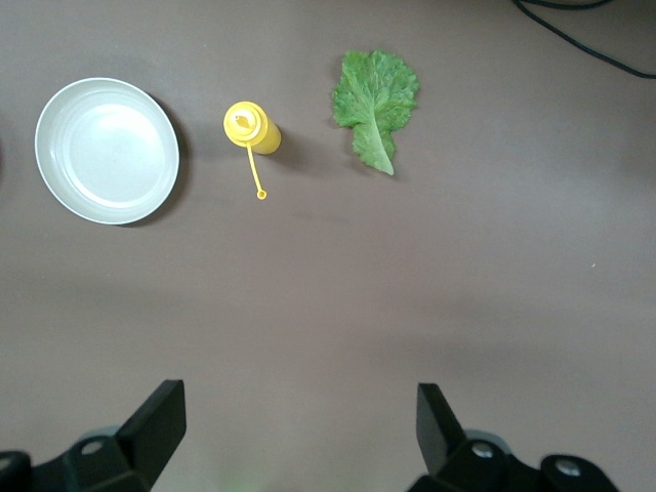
Q: Robot self-check: advance 27 inches in gripper direction; still short of the yellow squeeze bottle at (249, 128)? (yes/no)
A: no
Q: Up or down, going by the wrist camera, to point the end effector at the yellow squeeze bottle at (249, 128)?
A: up
Q: Does the yellow squeeze bottle at (249, 128) appear on the left or right relative to the tool tip?
A: left
